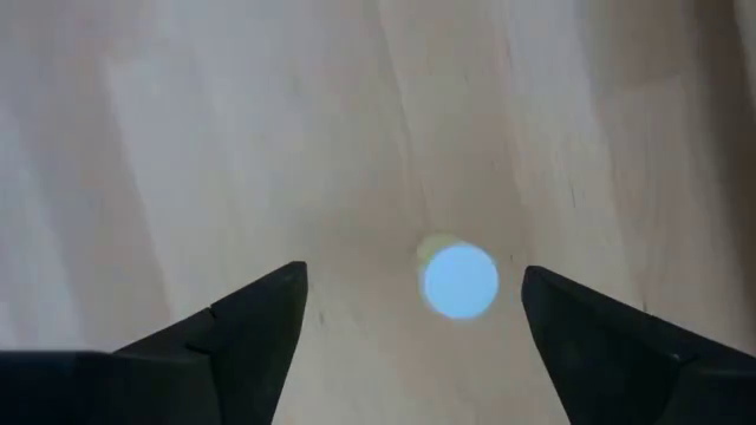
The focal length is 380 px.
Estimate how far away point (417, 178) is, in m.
0.192
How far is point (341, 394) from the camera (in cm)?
19.8
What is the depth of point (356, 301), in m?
0.195
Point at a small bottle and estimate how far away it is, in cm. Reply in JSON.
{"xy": [458, 281], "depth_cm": 13.2}
